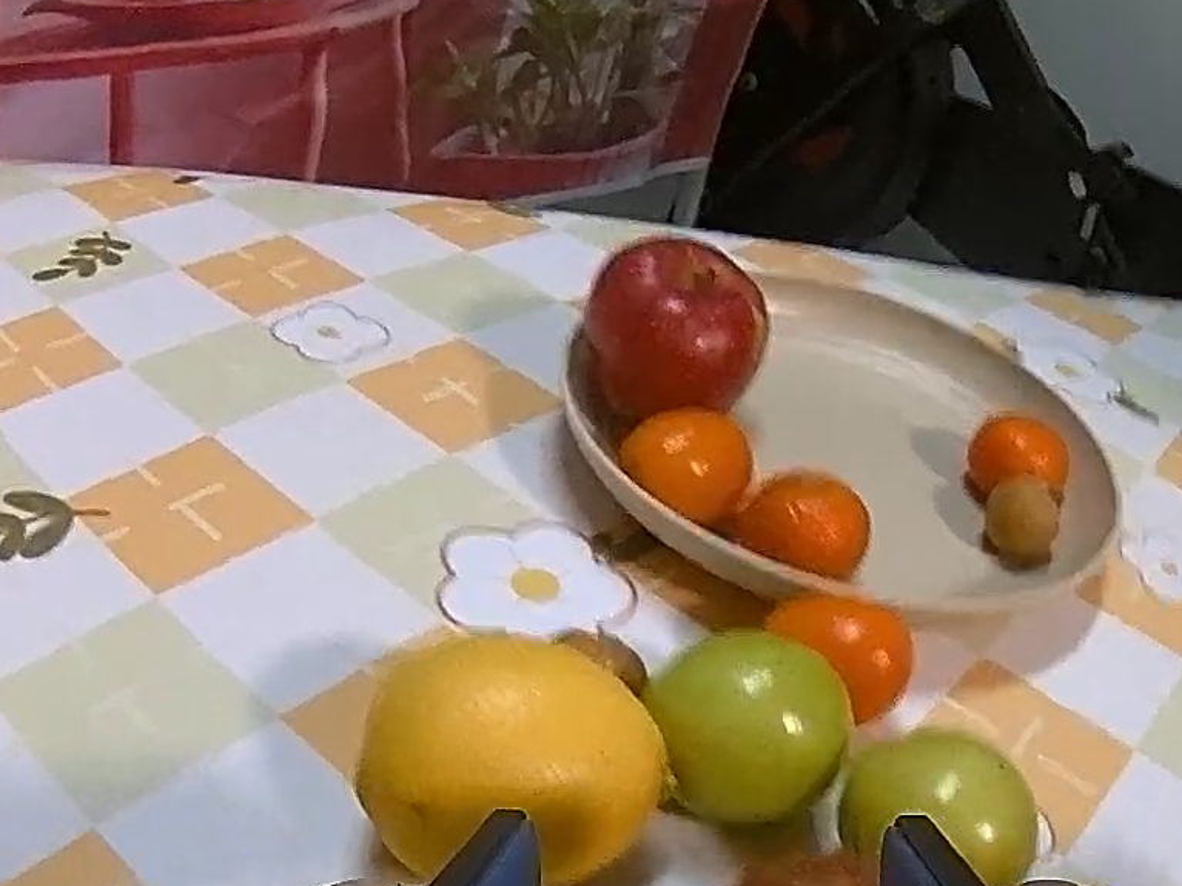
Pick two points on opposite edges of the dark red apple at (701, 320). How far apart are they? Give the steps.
Physical size ≈ 5.8 cm
Endpoints: (586, 337), (766, 312)
Size in pixels = √((766 − 586)² + (337 − 312)²) = 182 px
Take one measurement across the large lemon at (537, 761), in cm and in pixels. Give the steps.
Physical size ≈ 6.2 cm
Endpoints: (361, 750), (663, 769)
Size in pixels = √((663 − 361)² + (769 − 750)²) = 303 px
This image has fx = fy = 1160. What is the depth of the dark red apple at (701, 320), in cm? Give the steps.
Depth = focal length × physical size ÷ size in pixels = 1160 × 5.8 ÷ 182 = 37.0 cm
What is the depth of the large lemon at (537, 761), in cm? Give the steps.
Depth = focal length × physical size ÷ size in pixels = 1160 × 6.2 ÷ 303 = 23.7 cm
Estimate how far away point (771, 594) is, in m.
0.321
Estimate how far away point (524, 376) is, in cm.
40.9
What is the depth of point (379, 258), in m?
0.458
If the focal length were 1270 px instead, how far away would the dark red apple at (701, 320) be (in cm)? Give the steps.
Depth = focal length × physical size ÷ size in pixels = 1270 × 5.8 ÷ 182 = 40.5 cm
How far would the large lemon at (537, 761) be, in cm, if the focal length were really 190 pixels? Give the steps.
Depth = focal length × physical size ÷ size in pixels = 190 × 6.2 ÷ 303 = 3.9 cm
